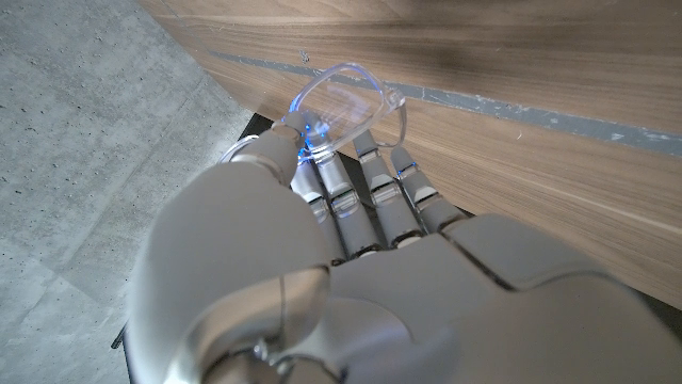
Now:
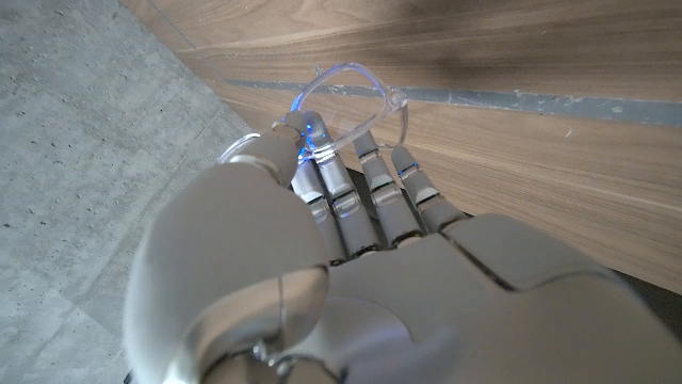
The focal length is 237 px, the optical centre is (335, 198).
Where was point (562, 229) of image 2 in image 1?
[516, 217]
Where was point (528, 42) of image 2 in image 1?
[485, 55]
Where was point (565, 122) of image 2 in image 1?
[516, 126]
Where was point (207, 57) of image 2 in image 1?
[189, 26]
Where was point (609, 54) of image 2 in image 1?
[547, 75]
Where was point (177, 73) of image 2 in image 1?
[157, 39]
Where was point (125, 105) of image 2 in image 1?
[101, 71]
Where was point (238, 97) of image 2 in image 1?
[222, 70]
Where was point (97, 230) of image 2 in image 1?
[77, 201]
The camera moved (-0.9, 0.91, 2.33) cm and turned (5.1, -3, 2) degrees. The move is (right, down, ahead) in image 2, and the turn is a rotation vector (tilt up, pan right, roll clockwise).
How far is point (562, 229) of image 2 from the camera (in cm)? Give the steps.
Same point in image 1: (516, 217)
Lens distortion: small
Corrected for the turn = (516, 217) rotated by (-5.1, 3, -2) degrees = (539, 233)
Parallax in x = 539 − 562 = -23 px
Pixels from centre = 539 − 335 = 204 px
Depth = (focal length × move right − pixels from centre × move ahead) ÷ parallax = (237 × (-0.9) − 204 × 2.33) ÷ (-23) = (-213.3 − 475.32) ÷ (-23) = -688.62 ÷ (-23) = 29.9 cm
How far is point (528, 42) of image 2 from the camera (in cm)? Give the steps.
Same point in image 1: (485, 55)
Lens distortion: small, but non-square pixels can throw off triangulation
Depth by eye ≈ 16.2 cm
